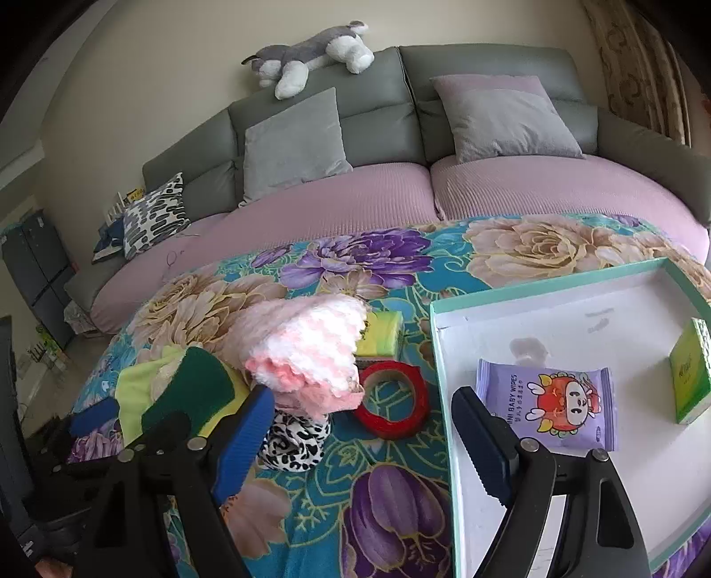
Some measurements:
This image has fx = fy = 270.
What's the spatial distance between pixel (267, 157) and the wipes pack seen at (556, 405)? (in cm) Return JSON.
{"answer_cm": 98.7}
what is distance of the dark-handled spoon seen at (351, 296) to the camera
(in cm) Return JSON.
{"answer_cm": null}
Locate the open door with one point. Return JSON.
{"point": null}
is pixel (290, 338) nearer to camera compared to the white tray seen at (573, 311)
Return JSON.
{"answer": true}
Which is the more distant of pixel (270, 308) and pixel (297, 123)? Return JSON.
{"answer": "pixel (297, 123)"}
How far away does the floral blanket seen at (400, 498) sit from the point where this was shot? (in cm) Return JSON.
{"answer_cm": 13.5}
